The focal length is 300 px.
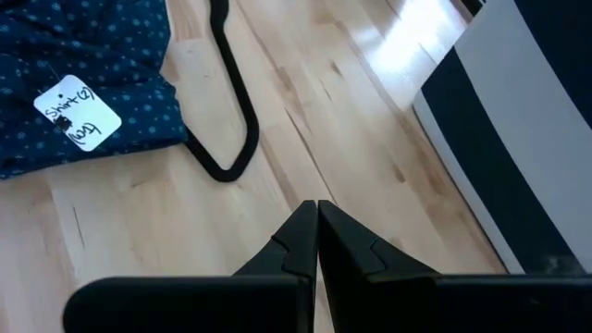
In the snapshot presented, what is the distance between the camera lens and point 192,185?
0.909 ft

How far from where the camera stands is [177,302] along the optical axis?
3.5 centimetres

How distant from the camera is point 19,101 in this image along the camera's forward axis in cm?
20.4

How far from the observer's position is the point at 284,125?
0.321 metres

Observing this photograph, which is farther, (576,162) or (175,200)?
(175,200)

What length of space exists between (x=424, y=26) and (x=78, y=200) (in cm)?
47.0

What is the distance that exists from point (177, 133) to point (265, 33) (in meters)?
0.182

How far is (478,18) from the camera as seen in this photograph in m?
0.252

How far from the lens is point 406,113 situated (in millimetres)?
368

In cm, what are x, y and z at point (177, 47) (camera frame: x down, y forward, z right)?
(-13.0, 32.6, -12.8)

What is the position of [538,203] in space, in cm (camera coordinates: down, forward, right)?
(2.9, 24.3, 19.9)

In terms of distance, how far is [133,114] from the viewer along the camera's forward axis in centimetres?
23.5

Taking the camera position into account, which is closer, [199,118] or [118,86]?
[118,86]

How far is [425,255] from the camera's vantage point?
315mm

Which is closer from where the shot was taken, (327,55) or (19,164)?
(19,164)

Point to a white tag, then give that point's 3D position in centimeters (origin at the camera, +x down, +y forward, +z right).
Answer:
(78, 113), at (-4.0, 22.2, -16.1)

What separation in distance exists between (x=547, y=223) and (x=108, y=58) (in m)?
0.374

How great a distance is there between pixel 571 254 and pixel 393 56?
0.281 m
